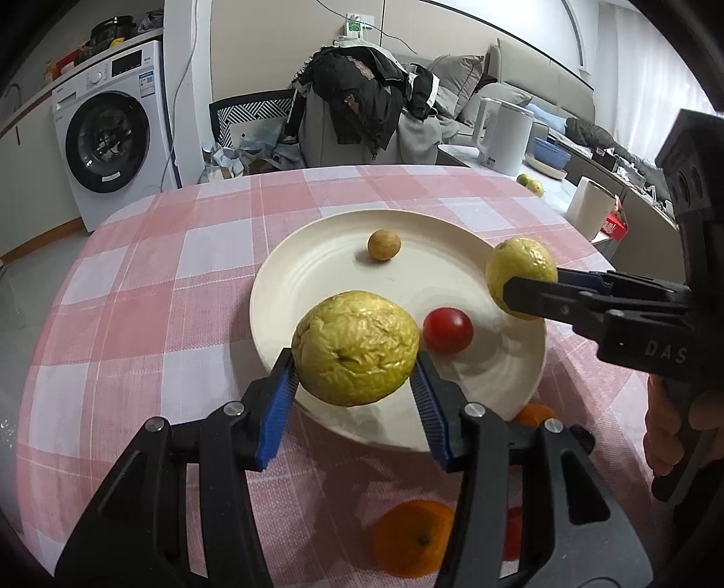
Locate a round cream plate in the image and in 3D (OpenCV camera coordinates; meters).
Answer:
(316, 272), at (-0.028, -0.008, 0.206)

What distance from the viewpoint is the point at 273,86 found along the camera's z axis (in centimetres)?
128.7

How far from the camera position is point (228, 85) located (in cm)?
118.7

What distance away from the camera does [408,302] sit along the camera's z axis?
0.20 m

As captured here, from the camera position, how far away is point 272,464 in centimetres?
11.4

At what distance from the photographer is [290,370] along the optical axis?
0.337ft

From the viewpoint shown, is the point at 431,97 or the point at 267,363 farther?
the point at 431,97

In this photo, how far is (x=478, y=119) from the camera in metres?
0.65

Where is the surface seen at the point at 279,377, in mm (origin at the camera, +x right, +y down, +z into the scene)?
(-27, 34, 93)

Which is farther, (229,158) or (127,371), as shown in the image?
(229,158)

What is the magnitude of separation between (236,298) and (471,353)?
0.17 m

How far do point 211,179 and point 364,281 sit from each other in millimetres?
1110

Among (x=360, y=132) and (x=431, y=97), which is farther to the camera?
(x=431, y=97)

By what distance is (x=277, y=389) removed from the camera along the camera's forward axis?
0.09m

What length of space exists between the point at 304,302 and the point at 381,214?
106 millimetres

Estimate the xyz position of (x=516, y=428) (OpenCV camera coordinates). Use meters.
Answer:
(0.050, 0.045, 0.067)

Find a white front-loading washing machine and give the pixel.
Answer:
(110,131)

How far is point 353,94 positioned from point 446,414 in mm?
993

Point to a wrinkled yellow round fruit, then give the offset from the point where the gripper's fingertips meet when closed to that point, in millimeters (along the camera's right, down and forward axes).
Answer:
[354,347], offset (0, -13, -39)

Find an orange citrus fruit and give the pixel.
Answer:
(412, 538)

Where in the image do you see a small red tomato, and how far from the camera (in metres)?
[448,329], 0.151 metres

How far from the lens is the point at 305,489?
0.352ft

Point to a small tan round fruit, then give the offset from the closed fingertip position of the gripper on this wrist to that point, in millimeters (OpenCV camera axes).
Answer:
(384, 244), offset (23, -64, 82)
